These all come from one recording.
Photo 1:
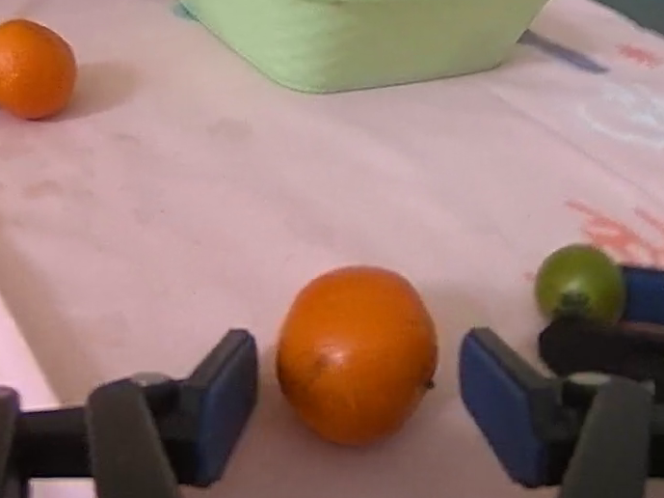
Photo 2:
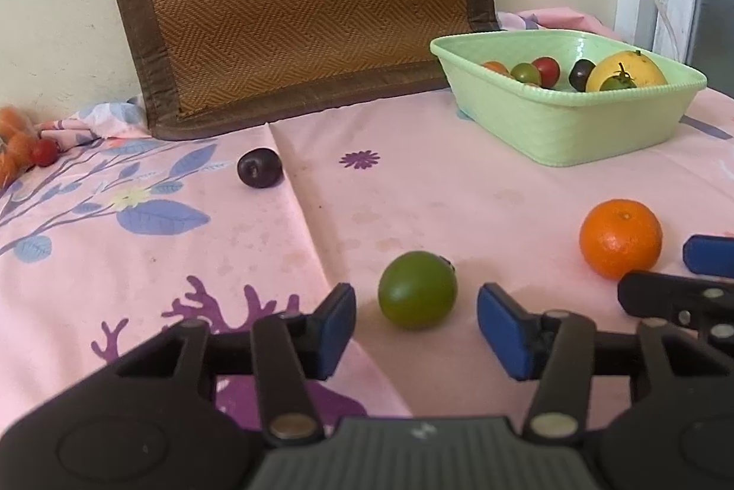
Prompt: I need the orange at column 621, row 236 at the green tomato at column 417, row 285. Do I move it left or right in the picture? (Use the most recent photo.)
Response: left

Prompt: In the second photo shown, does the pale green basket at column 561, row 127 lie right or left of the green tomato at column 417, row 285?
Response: right

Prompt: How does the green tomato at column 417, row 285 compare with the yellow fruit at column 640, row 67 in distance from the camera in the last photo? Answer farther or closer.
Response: closer

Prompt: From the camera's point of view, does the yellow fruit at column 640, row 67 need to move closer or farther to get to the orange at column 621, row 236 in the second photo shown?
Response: closer

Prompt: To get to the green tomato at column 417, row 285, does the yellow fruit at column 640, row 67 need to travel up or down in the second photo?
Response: down

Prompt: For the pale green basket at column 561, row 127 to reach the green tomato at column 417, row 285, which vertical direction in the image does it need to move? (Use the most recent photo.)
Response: down

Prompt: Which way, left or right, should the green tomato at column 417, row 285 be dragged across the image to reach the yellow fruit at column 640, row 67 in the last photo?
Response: right

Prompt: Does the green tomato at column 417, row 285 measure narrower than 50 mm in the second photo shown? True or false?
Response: true

